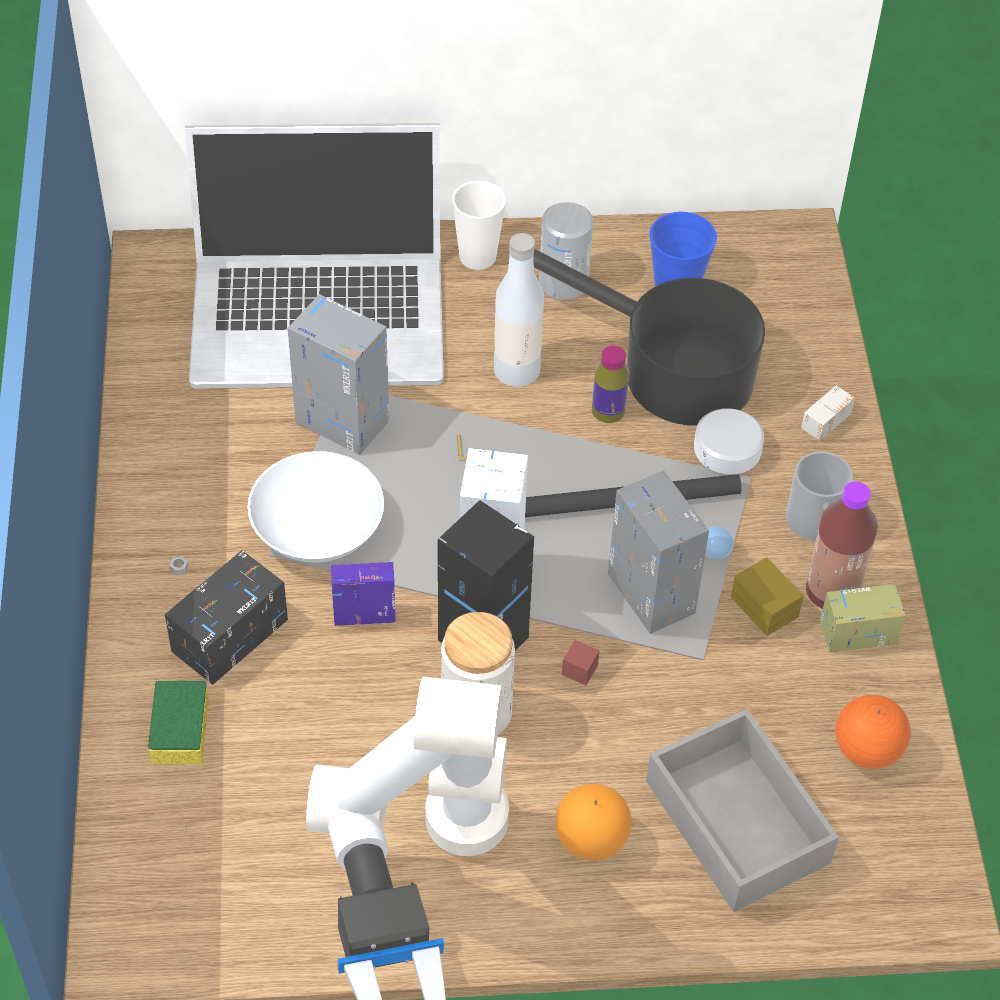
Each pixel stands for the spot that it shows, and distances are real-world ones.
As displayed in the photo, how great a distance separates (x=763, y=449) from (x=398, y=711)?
59.5 centimetres

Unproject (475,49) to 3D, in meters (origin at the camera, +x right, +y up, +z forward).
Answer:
(-0.031, 0.567, 2.681)

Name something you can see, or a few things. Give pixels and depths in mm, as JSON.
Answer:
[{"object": "box", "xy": [363, 593], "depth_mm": 2449}, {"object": "sponge", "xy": [178, 722], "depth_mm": 2367}]

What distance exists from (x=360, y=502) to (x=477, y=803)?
47.8cm

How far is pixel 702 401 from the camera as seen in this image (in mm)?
2658

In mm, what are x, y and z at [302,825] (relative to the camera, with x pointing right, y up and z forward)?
(-216, -357, 2333)

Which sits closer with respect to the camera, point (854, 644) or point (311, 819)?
point (311, 819)

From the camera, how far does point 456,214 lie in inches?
109.66

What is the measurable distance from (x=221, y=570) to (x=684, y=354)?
2.290 ft

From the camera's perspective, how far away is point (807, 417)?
267.4cm

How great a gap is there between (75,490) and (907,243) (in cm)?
222.4

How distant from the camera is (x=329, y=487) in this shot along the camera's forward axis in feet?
8.54

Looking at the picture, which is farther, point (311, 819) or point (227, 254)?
point (227, 254)

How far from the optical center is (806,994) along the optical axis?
322.5cm

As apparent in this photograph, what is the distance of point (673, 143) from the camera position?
2829mm

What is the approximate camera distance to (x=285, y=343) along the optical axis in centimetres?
275.2

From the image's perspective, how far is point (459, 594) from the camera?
2375mm

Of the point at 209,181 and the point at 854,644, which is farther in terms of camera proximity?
the point at 209,181
